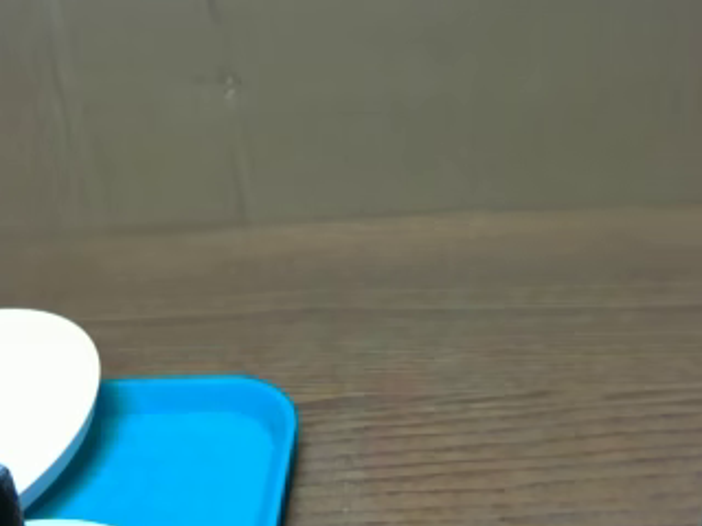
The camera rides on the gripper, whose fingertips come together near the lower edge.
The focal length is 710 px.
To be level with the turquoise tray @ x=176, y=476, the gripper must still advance 206 millimeters.
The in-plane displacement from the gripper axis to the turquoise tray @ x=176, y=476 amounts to 93 millimeters left and 185 millimeters down.
